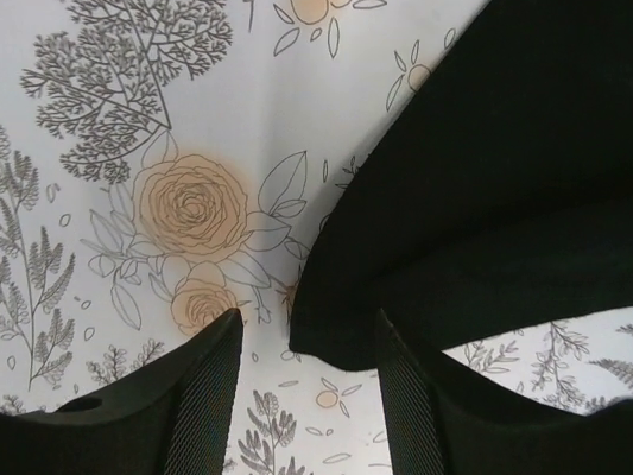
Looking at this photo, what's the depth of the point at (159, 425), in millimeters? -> about 69 millimeters
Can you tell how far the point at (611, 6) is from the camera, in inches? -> about 5.7 inches
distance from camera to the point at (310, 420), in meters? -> about 0.202 meters
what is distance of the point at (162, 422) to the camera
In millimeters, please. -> about 70 millimeters
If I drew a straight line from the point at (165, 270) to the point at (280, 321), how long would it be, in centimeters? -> about 4.8 centimeters
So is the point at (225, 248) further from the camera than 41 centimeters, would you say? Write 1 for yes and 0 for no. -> 0
